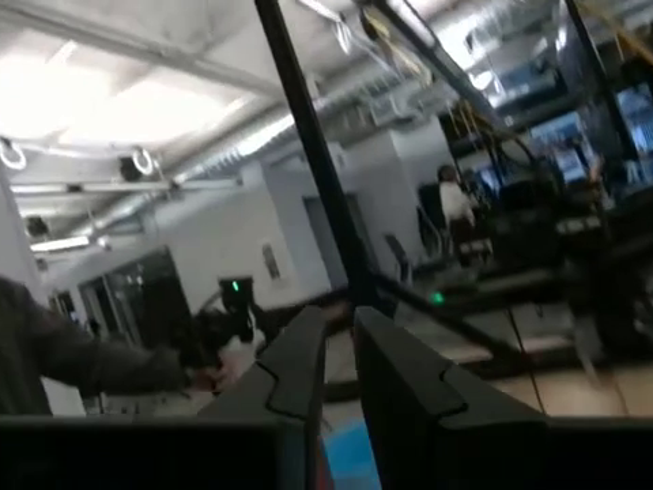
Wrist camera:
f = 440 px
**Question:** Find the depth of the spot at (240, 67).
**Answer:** 4.05 metres.

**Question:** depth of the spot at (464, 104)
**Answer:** 4.88 metres.

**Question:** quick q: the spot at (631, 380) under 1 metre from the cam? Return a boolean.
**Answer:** True

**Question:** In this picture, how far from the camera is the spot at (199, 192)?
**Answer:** 5.45 metres.

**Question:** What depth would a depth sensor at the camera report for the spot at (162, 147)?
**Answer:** 5.14 metres.

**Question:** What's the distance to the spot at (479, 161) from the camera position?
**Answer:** 4.87 metres.

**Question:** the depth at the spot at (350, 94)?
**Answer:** 5.16 metres.

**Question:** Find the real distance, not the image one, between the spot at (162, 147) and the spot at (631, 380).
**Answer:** 5.28 metres.

